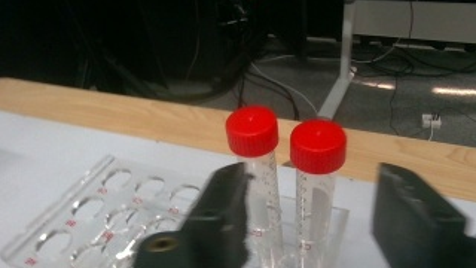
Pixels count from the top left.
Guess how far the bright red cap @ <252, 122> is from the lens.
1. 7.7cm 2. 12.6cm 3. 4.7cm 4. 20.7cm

2

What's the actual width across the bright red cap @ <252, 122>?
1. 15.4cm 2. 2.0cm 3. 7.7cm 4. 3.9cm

2

